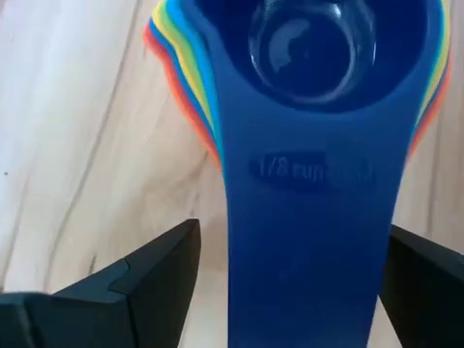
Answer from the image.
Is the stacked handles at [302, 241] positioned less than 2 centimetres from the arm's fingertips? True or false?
False.
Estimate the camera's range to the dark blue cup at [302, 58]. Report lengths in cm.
Around 8.0 centimetres.
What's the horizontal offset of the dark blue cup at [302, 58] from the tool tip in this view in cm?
My estimate is 0.3 centimetres to the right.
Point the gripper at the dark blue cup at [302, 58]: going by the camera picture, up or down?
Looks like up.
